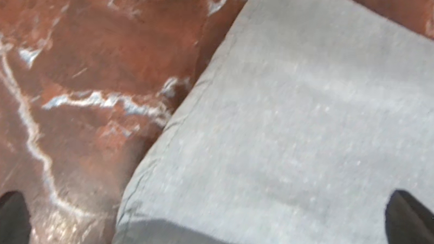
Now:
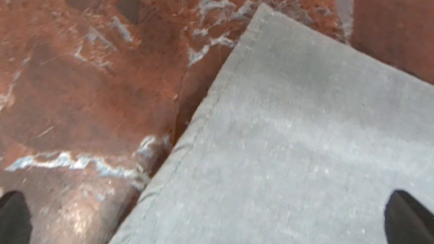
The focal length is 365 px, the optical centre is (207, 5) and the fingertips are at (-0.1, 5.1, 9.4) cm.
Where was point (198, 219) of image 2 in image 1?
[216, 146]
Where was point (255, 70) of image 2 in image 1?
[267, 18]
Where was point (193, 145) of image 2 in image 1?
[213, 80]
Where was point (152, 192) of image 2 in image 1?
[176, 122]
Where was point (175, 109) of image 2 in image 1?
[195, 53]
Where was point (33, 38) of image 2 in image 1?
out of view
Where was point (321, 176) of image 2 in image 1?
[322, 113]
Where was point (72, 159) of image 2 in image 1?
[102, 98]
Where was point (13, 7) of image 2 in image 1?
out of view
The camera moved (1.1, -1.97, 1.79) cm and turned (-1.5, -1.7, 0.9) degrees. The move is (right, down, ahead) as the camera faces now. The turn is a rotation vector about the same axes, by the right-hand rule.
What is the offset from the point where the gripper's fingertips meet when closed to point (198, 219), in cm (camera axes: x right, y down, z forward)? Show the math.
In image 1: (216, 146)
Lens distortion: small
With the camera's turn undone = (216, 146) rotated by (1.5, 1.7, -0.9) degrees = (229, 135)
Parallax in y = 135 - 219 = -84 px
Pixels from centre = 135 - 5 = 130 px
Depth = (focal length * move down - pixels from centre * move ahead) / parallax = (365 * (-1.97) - 130 * 1.79) / (-84) = (-719.05 - 232.7) / (-84) = -951.75 / (-84) = 11.3 cm
Right of the camera: about -0.3 cm
Down from the camera: about 6.2 cm
From the fingertips = (right, down, depth) - fingertips = (-0.3, 6.2, 11.3) - (-0.1, 5.1, 9.4) = (-0.2, 1.1, 1.9) cm
Would closing now pinch that exact spot? no
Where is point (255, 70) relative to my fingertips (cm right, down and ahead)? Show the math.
In image 1: (267, 18)
Lens distortion: small
With the camera's turn undone = (267, 18) rotated by (1.5, 1.7, -0.9) degrees = (278, 7)
Parallax in y = 7 - 70 = -63 px
Pixels from centre = 7 - 5 = 2 px
Depth = (focal length * move down - pixels from centre * move ahead) / parallax = (365 * (-1.97) - 2 * 1.79) / (-63) = (-719.05 - 3.58) / (-63) = -722.63 / (-63) = 11.5 cm
Right of the camera = (x - centre x) * depth / focal length = (255 - 207) * 11.5 / 365 = 1.5 cm
Down from the camera = (y - centre y) * depth / focal length = (70 - 5) * 11.5 / 365 = 2.0 cm
From the fingertips = (right, down, depth) - fingertips = (1.5, 2.0, 11.5) - (-0.1, 5.1, 9.4) = (1.6, -3.1, 2.1) cm
Would closing now pinch that exact spot? no
